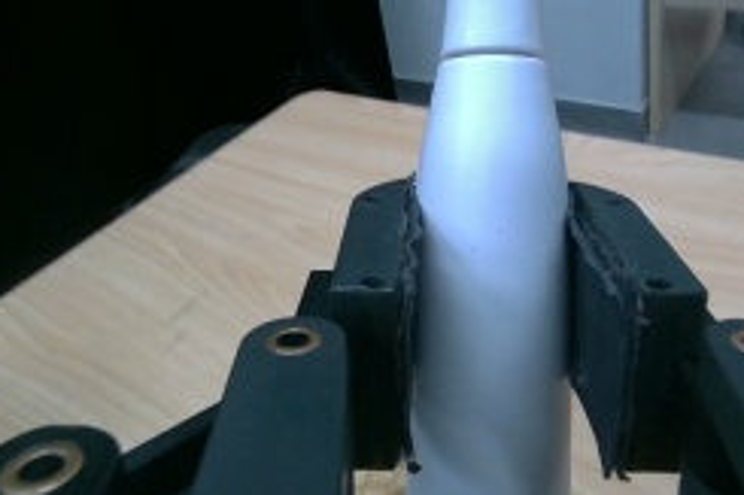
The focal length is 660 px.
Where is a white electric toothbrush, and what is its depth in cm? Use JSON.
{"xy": [490, 387], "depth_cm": 8.9}
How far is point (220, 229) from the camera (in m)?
0.50
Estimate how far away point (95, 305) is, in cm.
45.3
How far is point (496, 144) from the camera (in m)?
0.09
